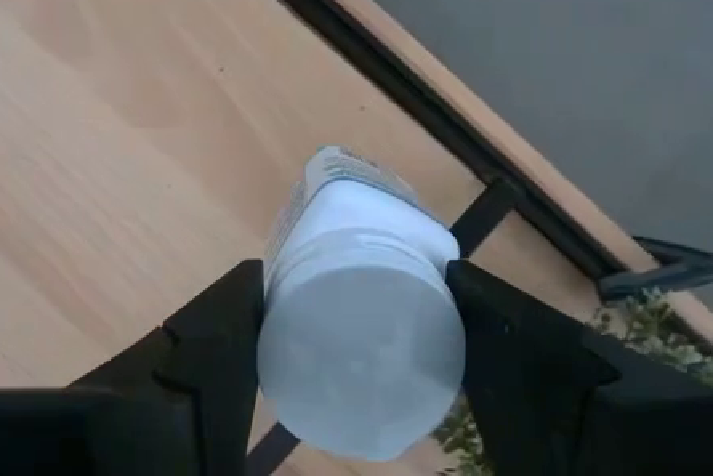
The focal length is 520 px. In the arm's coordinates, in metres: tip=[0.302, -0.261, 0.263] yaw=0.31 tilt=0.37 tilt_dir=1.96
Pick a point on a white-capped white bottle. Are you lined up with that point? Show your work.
White-capped white bottle: at (361, 319)
Spot straight below the gripper: (361, 278)
Error right in the picture ≈ -0.002 m
Error up in the picture ≈ -0.004 m
Picture right, in the arm's axes = (cos(yaw), sin(yaw)) = (cos(0.31), sin(0.31)) = (0.952, 0.305)
Picture up, in the arm's axes = (-sin(yaw), cos(yaw)) = (-0.305, 0.952)
Move = error right × picture right + error up × picture up = -0.002 × (0.952, 0.305) + (-0.004) × (-0.305, 0.952) = (-0.001, -0.004) m
New position = tip + move = (0.302, -0.261) + (-0.001, -0.004) = (0.301, -0.265) m
Length of the move = √((-0.001)² + (-0.004)²) = 0.004 m
Lined up (within 0.02 m)? 0.004 < 0.02, so yes
